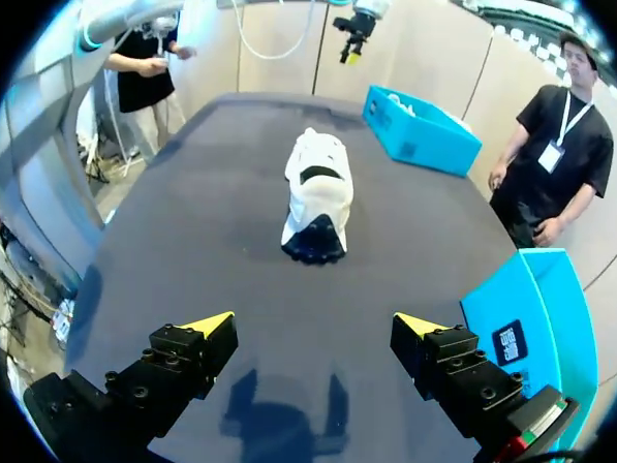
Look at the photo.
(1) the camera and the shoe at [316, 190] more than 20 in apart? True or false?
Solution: False
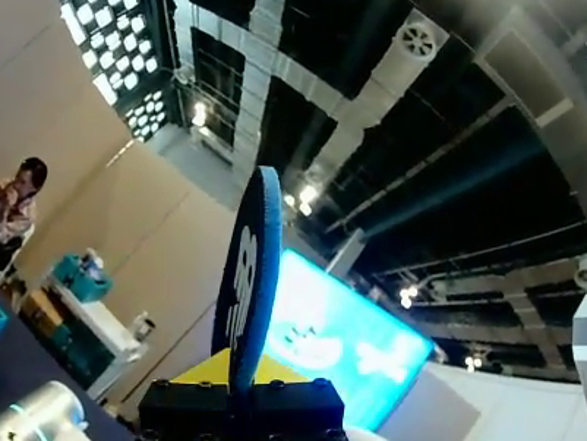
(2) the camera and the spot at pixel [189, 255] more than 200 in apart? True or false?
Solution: False
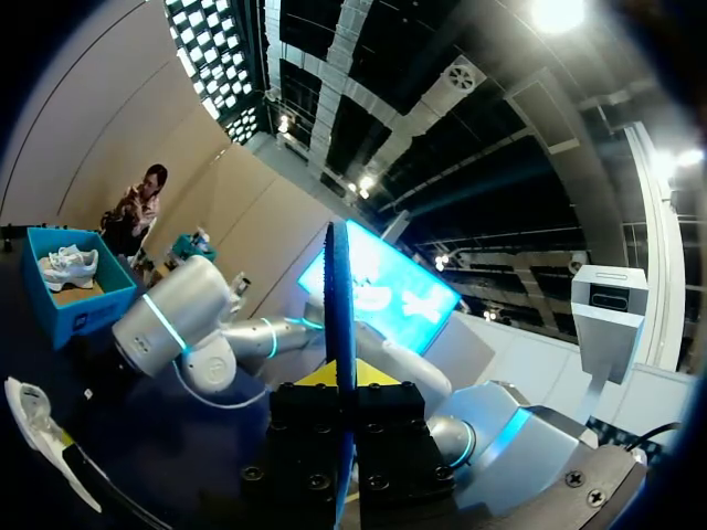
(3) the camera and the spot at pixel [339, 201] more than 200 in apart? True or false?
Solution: True
